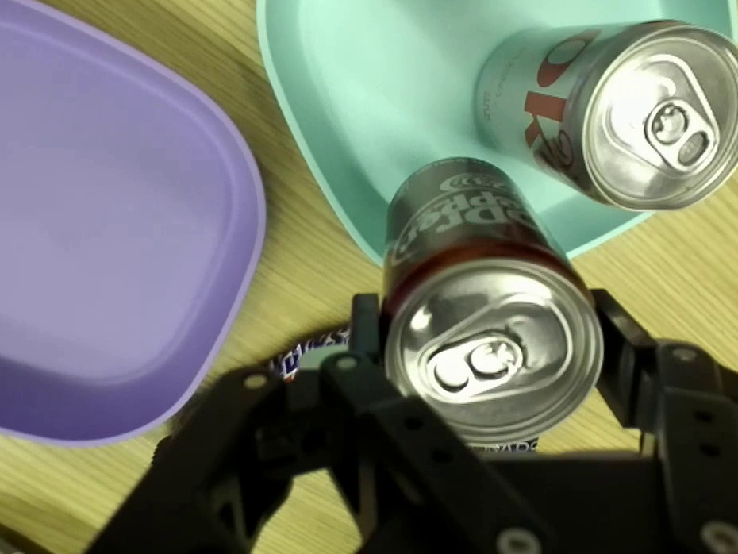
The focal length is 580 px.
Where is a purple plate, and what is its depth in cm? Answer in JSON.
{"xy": [63, 207], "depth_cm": 26.2}
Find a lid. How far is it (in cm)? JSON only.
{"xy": [493, 340], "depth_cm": 14.5}
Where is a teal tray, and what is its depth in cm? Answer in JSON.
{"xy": [378, 47], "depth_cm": 25.3}
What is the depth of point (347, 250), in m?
0.285
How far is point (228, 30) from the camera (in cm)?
24.4
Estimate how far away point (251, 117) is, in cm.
25.7
